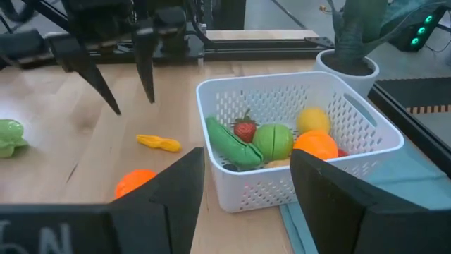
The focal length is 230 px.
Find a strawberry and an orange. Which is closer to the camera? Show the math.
Strawberry: pixel (244, 125), depth ≈ 30.8 cm
Orange: pixel (315, 142), depth ≈ 26.9 cm
Depths: 26.9 < 30.8
Closer to the camera: orange
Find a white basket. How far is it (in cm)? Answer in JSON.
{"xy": [276, 95], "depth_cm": 32.5}
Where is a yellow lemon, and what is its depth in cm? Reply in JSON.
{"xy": [313, 121], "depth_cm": 31.2}
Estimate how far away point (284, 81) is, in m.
0.314
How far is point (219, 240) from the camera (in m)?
0.230
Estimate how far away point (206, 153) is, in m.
0.314
